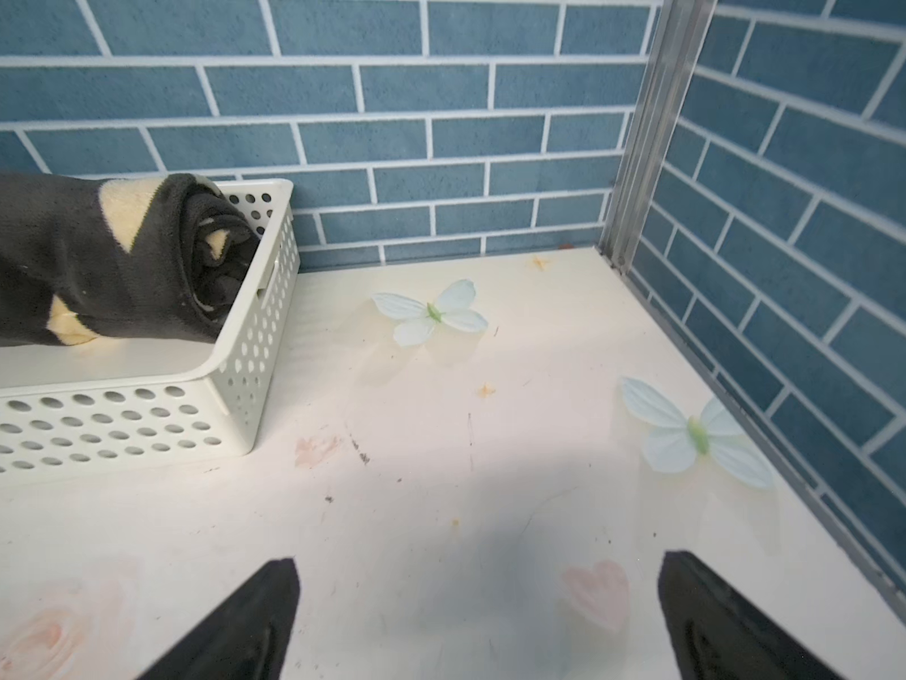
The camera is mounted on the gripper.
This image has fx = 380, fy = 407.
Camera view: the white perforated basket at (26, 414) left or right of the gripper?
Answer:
Left
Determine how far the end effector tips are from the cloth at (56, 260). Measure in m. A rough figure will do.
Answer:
~0.36 meters
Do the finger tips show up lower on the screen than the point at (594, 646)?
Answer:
No
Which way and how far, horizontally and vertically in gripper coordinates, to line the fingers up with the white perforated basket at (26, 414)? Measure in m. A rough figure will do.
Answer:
Left: 0.25 meters, then down: 0.04 meters
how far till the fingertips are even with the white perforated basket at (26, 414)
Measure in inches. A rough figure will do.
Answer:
~4 inches
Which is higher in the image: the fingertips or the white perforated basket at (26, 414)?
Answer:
The white perforated basket at (26, 414)
